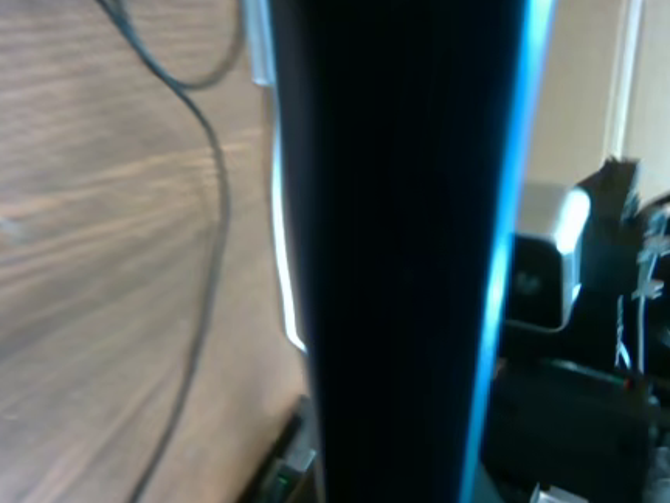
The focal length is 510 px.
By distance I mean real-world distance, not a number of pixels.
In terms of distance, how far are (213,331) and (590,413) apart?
38.5 cm

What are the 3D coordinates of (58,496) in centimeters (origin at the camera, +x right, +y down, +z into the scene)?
(-17.3, 15.3, 32.8)

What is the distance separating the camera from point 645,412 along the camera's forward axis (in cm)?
14.6

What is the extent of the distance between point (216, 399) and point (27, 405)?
207 mm

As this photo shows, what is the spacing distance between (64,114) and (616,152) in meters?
0.83

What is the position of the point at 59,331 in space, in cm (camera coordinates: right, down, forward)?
(-16.8, 4.9, 32.3)

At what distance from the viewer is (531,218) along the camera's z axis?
14.1cm

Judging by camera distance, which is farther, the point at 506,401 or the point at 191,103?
the point at 191,103

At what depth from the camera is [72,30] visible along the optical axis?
1.046 ft

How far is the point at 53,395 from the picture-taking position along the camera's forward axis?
12.61 inches

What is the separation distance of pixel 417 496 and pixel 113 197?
0.34 metres

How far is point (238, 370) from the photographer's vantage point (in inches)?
20.81

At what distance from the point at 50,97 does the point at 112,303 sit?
138 millimetres

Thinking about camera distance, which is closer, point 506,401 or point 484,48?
point 484,48

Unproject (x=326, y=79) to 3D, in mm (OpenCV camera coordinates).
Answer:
(-1, -15, 45)

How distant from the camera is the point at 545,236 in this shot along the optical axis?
13.6cm

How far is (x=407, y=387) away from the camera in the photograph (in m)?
0.06

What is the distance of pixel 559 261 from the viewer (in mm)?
137

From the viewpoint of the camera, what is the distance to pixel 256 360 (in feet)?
1.86

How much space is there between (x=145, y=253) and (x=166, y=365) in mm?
96

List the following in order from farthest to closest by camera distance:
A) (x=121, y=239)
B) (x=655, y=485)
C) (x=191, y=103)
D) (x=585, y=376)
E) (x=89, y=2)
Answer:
(x=191, y=103)
(x=121, y=239)
(x=89, y=2)
(x=585, y=376)
(x=655, y=485)

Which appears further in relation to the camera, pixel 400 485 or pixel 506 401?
pixel 506 401

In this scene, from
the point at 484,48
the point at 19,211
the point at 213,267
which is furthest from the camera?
the point at 213,267
